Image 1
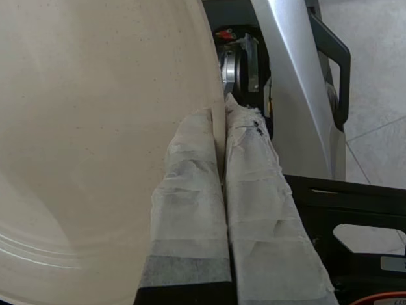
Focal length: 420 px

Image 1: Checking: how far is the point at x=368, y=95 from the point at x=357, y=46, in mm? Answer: 118
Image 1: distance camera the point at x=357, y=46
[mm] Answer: 924
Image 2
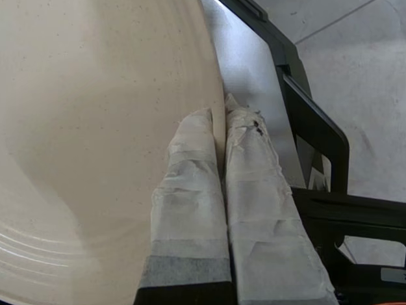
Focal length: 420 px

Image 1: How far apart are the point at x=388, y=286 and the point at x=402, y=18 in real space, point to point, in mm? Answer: 836
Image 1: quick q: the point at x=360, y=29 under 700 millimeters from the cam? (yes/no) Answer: no
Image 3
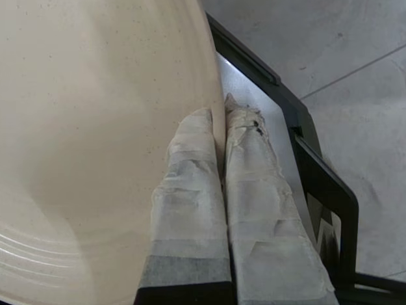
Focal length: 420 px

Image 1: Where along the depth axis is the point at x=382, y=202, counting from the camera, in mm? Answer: 199
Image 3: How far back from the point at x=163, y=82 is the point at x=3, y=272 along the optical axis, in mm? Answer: 49
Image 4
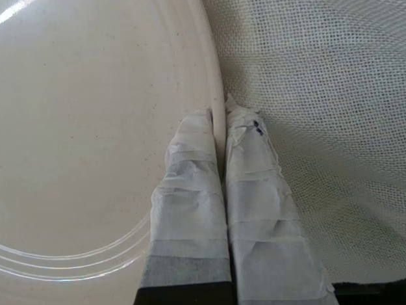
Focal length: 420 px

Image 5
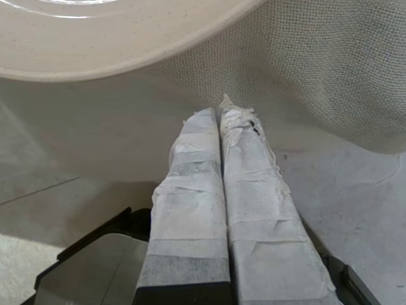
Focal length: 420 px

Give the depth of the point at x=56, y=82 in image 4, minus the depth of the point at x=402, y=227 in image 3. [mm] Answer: -520
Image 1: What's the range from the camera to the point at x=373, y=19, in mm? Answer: 890
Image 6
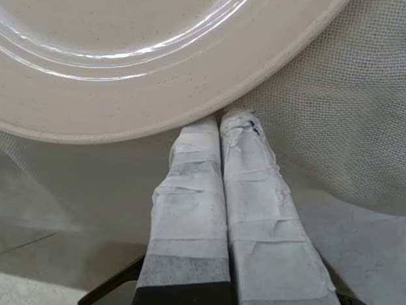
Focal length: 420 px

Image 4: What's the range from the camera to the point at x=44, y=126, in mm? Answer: 163
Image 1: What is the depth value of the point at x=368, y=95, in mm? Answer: 968
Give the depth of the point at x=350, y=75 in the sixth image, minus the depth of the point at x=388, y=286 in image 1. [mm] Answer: -49
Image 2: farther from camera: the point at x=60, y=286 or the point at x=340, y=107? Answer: point at x=340, y=107
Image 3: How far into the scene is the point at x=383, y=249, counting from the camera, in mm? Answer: 694
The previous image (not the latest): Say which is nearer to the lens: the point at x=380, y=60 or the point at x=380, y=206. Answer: point at x=380, y=60
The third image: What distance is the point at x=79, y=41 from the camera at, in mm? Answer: 156
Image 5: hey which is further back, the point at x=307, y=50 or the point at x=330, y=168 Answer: point at x=330, y=168
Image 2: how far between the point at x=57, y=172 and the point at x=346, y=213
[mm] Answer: 139
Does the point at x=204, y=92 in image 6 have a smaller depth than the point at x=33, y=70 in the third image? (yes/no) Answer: yes
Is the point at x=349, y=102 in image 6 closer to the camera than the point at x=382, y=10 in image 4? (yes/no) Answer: no
